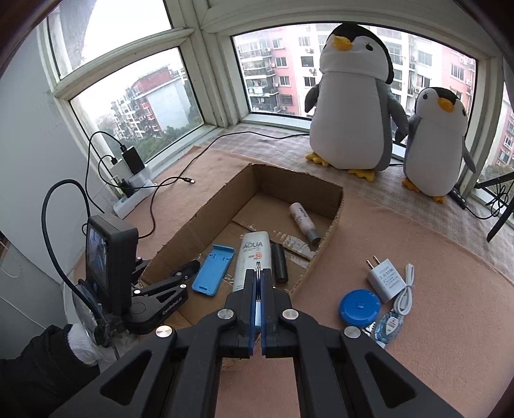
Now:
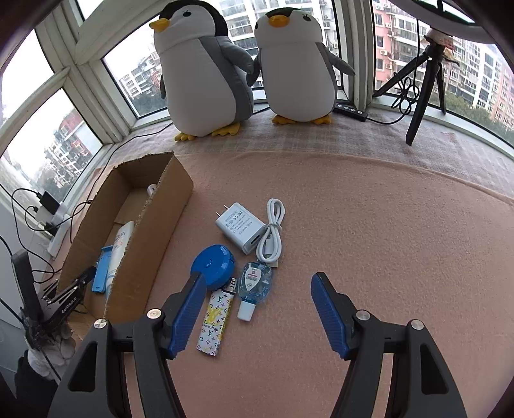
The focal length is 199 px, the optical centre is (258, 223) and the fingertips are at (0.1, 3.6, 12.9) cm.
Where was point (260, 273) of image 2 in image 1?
[397, 322]
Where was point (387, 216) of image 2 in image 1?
[466, 298]
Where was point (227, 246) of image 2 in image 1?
[374, 294]
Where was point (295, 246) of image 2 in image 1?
[415, 305]
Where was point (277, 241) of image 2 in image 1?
[410, 300]
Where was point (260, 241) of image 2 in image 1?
[398, 297]
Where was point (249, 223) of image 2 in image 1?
[397, 281]
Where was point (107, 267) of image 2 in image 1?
[224, 270]
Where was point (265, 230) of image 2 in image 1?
[404, 289]
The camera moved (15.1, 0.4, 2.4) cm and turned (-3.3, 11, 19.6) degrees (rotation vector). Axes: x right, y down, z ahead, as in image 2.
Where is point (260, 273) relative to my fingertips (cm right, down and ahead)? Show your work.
Same point in image 1: (397, 322)
Lens distortion: too large to triangulate
Estimated depth: about 17.6 cm
Right of the camera = (x - centre x) * depth / focal length = (260 - 258) * 17.6 / 199 = 0.2 cm
Down from the camera = (y - centre y) * depth / focal length = (273 - 223) * 17.6 / 199 = 4.4 cm
Offset = (right, down, depth) - fingertips = (0.2, 4.4, 17.6) - (0.1, 3.6, 12.9) = (0.1, 0.8, 4.7) cm
Is that point where the fingertips would close? no
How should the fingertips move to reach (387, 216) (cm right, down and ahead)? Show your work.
Same point in image 1: (466, 298)
Lens distortion: too large to triangulate
Estimated depth: about 19.0 cm
Right of the camera: about 14.6 cm
Down from the camera: about -0.8 cm
Offset = (right, down, depth) - fingertips = (14.6, -0.8, 19.0) - (0.1, 3.6, 12.9) = (14.5, -4.4, 6.1) cm
Is that point where the fingertips would close? no
